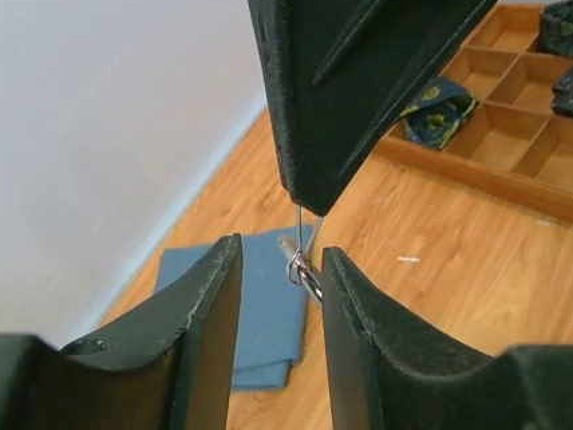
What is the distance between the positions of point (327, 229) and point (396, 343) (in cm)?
60.3

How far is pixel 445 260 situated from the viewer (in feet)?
1.86

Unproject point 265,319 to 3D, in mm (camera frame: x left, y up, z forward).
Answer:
(25, -123, 625)

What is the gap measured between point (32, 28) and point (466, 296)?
2.061 feet

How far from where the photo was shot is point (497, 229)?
556mm

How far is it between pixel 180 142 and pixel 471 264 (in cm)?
51.4

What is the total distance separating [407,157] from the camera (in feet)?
2.15

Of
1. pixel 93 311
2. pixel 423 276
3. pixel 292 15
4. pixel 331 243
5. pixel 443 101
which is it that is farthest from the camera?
pixel 93 311

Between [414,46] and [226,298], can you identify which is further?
[414,46]

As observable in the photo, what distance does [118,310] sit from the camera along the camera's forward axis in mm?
803

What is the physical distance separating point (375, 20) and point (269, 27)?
0.03m

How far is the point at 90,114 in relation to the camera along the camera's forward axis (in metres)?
0.75

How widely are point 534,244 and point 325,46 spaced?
462mm

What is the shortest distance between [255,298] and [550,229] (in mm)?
340

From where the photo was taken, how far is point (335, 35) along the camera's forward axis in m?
0.14

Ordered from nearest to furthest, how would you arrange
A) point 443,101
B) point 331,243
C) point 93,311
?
1. point 443,101
2. point 331,243
3. point 93,311

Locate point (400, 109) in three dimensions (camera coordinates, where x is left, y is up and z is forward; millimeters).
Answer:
(-32, 29, 144)

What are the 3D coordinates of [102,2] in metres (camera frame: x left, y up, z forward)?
(0.262, 0.303, 0.723)

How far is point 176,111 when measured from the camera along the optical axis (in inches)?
33.24

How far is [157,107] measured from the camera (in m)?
0.82

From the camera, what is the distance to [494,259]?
0.54m

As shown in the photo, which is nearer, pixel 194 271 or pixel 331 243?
pixel 194 271

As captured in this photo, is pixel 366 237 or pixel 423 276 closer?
pixel 423 276
